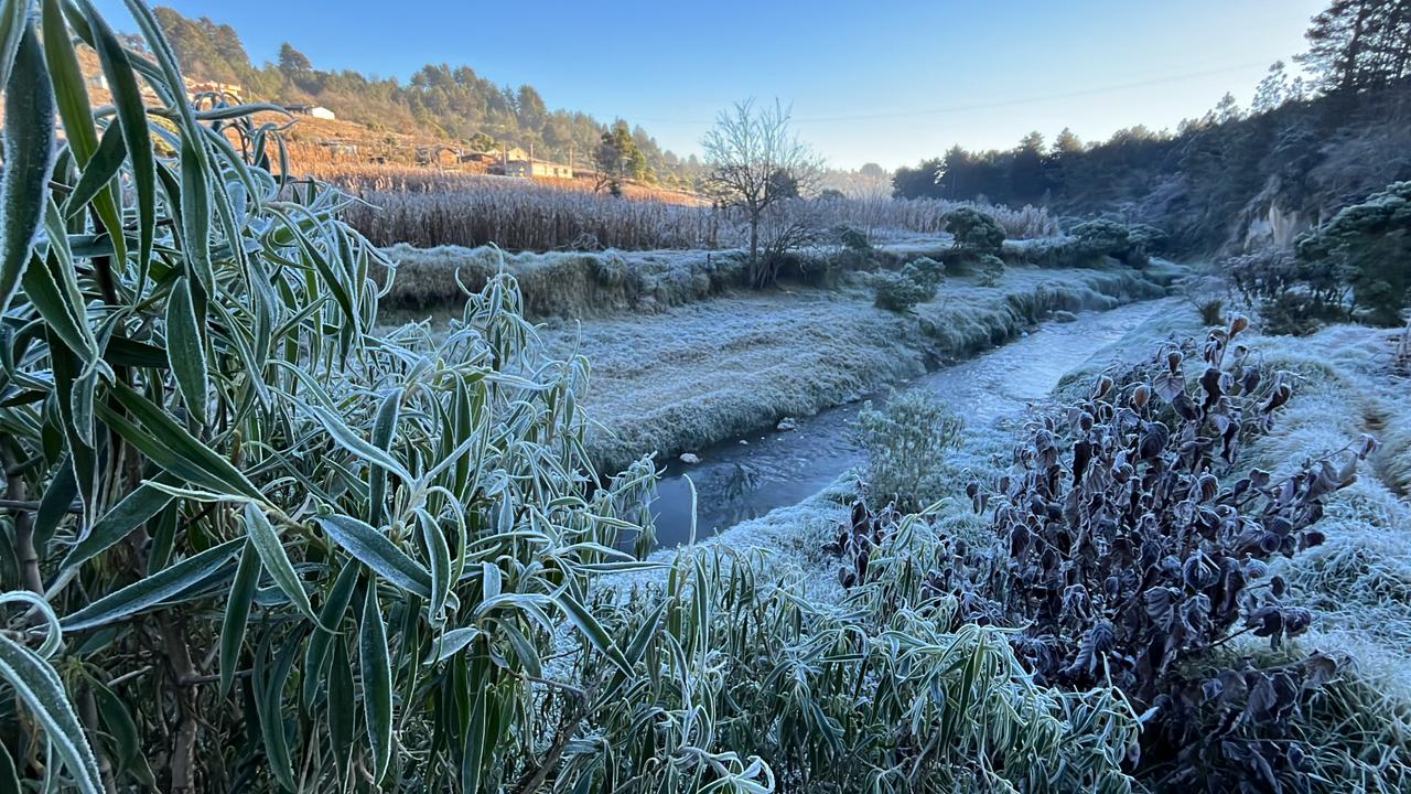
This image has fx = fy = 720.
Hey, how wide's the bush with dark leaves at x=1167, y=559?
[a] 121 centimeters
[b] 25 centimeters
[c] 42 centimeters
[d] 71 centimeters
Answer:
a
